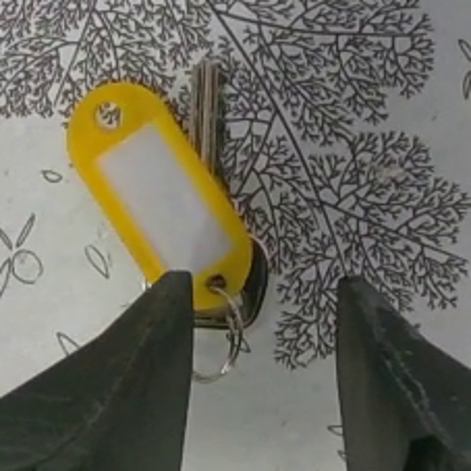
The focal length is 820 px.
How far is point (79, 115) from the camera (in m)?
0.16
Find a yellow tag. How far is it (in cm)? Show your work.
Location: (169, 210)
Endpoints: (115, 227), (206, 169)
Size in pixels = sqrt((206 - 115)^2 + (227 - 169)^2) = 108 px
Actual size ≈ 2.1 cm
Distance from the camera = focal length * actual size / size in pixels = 820 * 2.1 / 108 = 15.9 cm
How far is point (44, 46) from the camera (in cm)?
16.1
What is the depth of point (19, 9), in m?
0.16
